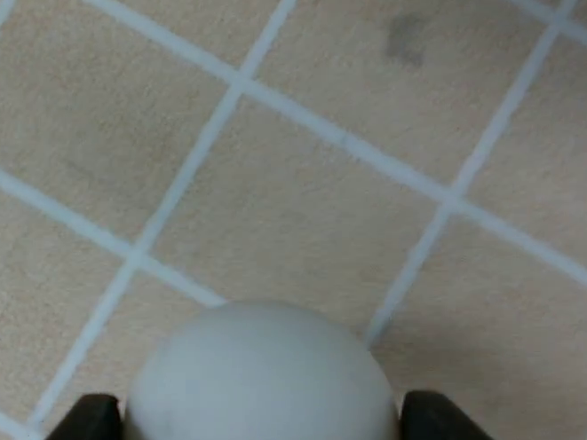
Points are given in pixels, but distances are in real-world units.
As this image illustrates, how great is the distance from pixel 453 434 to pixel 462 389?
0.199 feet

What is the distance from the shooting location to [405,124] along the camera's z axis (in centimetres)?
16.2

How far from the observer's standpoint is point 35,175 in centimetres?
15.6

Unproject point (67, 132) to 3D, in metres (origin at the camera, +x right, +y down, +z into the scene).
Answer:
(-0.044, -0.017, 0.157)

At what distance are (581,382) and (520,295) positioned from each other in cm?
2.0

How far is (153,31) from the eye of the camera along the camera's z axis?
0.524 ft

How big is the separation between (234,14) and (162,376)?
0.279 ft

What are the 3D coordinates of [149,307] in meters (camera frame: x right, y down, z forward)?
(-0.028, 0.017, 0.155)

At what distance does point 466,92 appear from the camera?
16.3 cm

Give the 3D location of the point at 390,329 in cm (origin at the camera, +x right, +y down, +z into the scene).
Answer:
(1.9, 2.1, 15.8)

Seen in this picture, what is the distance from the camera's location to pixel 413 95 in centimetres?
16.2

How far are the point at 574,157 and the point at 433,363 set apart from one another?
49mm

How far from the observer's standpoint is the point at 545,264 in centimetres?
16.1

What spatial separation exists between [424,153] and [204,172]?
1.70 inches

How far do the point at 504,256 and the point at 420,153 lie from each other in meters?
0.03

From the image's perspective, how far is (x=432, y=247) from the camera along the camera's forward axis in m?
0.16

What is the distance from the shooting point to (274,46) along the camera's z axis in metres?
0.16

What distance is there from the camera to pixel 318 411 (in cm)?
9.6
